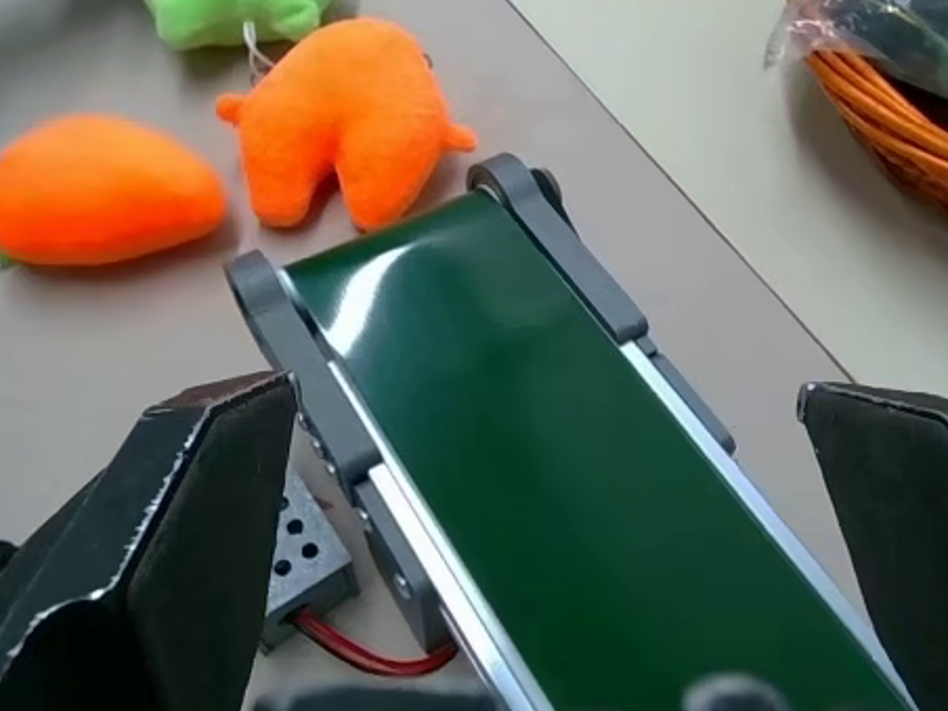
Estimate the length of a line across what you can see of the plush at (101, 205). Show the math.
Real span ≈ 6.1 cm
Endpoints: (101, 116), (101, 263)
Span in pixels = 263 − 116 = 147 px
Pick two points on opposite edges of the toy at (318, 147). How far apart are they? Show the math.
Real span ≈ 9.5 cm
Endpoints: (249, 191), (433, 77)
Span in pixels = √((433 − 249)² + (191 − 77)²) = 216 px
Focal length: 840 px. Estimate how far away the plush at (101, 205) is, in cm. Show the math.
Distance = focal length × real span / span in pixels = 840 × 6.1 / 147 = 34.9 cm
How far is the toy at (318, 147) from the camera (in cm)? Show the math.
Distance = focal length × real span / span in pixels = 840 × 9.5 / 216 = 36.9 cm
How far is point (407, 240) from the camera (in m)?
0.29
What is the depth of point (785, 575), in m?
0.23
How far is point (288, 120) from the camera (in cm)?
35.2
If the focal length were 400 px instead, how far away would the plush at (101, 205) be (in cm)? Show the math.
Distance = focal length × real span / span in pixels = 400 × 6.1 / 147 = 16.6 cm
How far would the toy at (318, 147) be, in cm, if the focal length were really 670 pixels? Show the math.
Distance = focal length × real span / span in pixels = 670 × 9.5 / 216 = 29.5 cm
